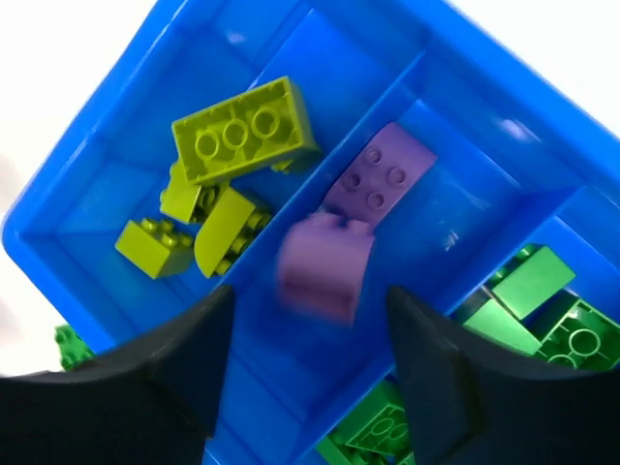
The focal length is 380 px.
(1) Were the wrist camera rolled upside down about its lens axis, would the purple lego brick at 394,160 show up to the right or left of the green brick at 257,130?
A: right B: left
Solution: B
(2) Would 'it's to the right of the purple lego brick at 394,160' be a correct hint for locating the green brick at 257,130 in this photo?
A: yes B: no
Solution: B
